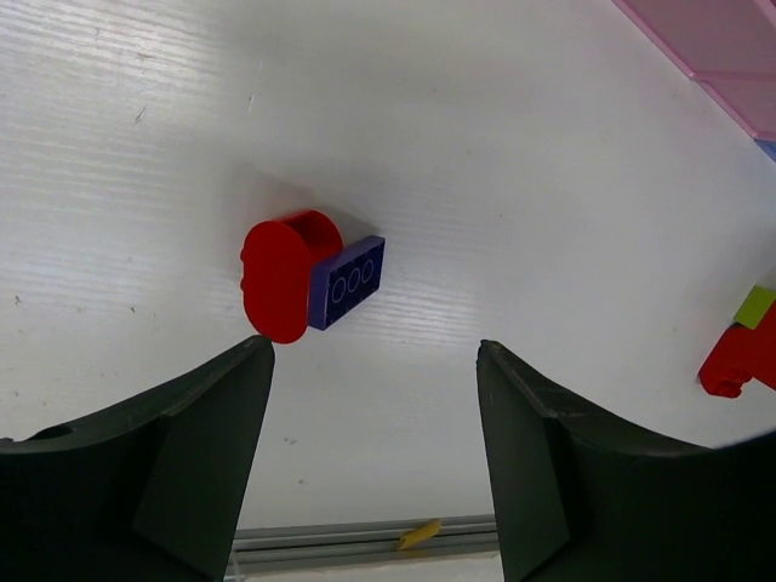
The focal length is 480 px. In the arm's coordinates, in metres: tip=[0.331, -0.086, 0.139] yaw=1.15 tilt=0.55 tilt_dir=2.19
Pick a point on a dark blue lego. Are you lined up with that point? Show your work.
Dark blue lego: at (346, 278)
Going straight down, the gripper lands at: (325, 264)
Gap right in the picture ≈ 0.012 m
Gap up in the picture ≈ -0.013 m
Picture right, in the arm's axes = (cos(yaw), sin(yaw)) = (cos(1.15), sin(1.15)) = (0.408, 0.913)
Picture up, in the arm's axes = (-sin(yaw), cos(yaw)) = (-0.913, 0.408)
Move = gap right × picture right + gap up × picture up = 0.012 × (0.408, 0.913) + (-0.013) × (-0.913, 0.408) = (0.017, 0.006) m
Goal = tip + move = (0.331, -0.086) + (0.017, 0.006) = (0.348, -0.080) m
Length of the move = √(0.017² + 0.006²) = 0.018 m
Lined up (within 0.02 m)? 0.018 < 0.02, so yes
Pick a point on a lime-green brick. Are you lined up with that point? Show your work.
Lime-green brick: at (753, 309)
Going straight down, the gripper lands at: (325, 264)
Gap right in the picture ≈ 0.349 m
Gap up in the picture ≈ -0.086 m
Picture right, in the arm's axes = (cos(yaw), sin(yaw)) = (cos(1.15), sin(1.15)) = (0.408, 0.913)
Picture up, in the arm's axes = (-sin(yaw), cos(yaw)) = (-0.913, 0.408)
Move = gap right × picture right + gap up × picture up = 0.349 × (0.408, 0.913) + (-0.086) × (-0.913, 0.408) = (0.221, 0.284) m
Goal = tip + move = (0.331, -0.086) + (0.221, 0.284) = (0.552, 0.198) m
Length of the move = √(0.221² + 0.284²) = 0.360 m
Lined up (within 0.02 m)? 0.360 ≥ 0.02, so no
